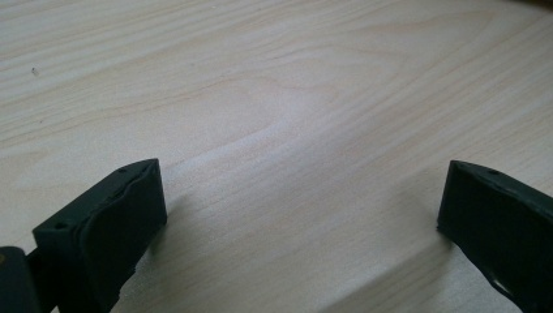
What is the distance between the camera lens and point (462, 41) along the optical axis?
0.133m

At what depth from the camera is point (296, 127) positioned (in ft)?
0.370

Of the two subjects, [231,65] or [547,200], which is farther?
[231,65]

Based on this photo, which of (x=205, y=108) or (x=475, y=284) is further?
(x=205, y=108)

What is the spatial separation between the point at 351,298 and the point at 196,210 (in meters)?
0.058

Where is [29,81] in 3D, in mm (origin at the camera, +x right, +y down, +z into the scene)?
(-109, -33, 124)

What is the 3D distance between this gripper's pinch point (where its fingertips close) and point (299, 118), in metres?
0.023

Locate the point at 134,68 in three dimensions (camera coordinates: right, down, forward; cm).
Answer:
(-6.4, -4.0, 12.7)

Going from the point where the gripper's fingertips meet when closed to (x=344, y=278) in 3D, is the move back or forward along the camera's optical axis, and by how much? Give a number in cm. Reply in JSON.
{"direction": "back", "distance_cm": 2.5}

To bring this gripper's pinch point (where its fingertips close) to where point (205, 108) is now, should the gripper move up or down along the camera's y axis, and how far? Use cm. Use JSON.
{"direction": "up", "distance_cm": 2.7}

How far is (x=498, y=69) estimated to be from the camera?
0.411ft

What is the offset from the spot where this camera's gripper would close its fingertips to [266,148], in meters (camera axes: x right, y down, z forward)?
(-0.013, -0.011, -0.005)

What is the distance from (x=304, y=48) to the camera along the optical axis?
0.430 feet

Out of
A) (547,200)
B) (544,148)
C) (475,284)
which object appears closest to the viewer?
(547,200)

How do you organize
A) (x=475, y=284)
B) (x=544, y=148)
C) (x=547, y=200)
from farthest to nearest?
(x=544, y=148) → (x=475, y=284) → (x=547, y=200)

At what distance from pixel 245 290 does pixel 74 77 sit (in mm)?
117

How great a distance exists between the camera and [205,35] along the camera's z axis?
0.136 metres

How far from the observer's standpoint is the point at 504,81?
122 millimetres

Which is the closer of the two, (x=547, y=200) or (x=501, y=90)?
(x=547, y=200)

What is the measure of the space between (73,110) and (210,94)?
0.188 feet

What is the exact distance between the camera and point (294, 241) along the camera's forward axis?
0.307ft

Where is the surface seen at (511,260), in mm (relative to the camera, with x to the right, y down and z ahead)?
(54, 24, 65)

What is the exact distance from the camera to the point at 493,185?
68mm

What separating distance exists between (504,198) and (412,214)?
0.111 feet

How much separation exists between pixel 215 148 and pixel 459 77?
109 millimetres

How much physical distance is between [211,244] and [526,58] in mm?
158

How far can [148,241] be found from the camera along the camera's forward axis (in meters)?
0.076
